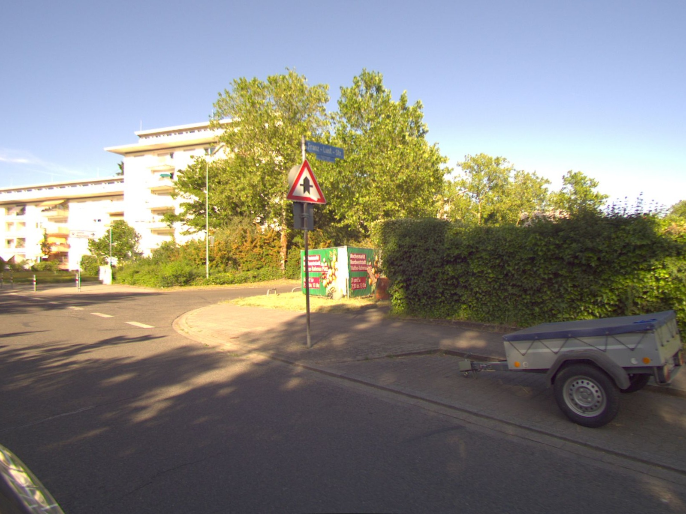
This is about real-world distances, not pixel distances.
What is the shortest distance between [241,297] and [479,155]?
143 feet

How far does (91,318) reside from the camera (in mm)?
9643

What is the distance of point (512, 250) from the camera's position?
8234mm

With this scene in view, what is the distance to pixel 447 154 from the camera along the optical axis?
22549 mm

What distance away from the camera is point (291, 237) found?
33.0 metres

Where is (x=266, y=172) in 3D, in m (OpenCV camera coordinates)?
(-5.65, -6.07, 31.86)

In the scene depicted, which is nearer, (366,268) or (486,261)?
(486,261)

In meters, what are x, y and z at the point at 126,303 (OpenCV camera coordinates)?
(-6.36, 1.34, 12.76)

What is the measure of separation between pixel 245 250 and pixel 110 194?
157ft

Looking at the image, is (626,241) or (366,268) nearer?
(626,241)

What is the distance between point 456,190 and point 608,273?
4243cm

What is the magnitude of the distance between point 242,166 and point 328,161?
507 inches

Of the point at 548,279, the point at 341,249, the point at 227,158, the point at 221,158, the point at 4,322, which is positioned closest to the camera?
the point at 548,279

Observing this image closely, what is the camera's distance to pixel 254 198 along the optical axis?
110 ft

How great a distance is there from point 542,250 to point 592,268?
2.97ft

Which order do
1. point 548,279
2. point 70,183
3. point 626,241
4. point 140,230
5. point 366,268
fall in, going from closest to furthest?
point 626,241
point 548,279
point 366,268
point 140,230
point 70,183

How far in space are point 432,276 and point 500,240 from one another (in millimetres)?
1777

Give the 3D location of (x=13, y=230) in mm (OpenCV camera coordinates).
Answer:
(-56654, -4426, 75157)

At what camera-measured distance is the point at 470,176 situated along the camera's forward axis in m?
47.5

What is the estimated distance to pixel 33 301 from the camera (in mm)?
13585

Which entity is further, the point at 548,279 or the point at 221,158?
the point at 221,158

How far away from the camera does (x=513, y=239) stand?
830cm

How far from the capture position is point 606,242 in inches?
279
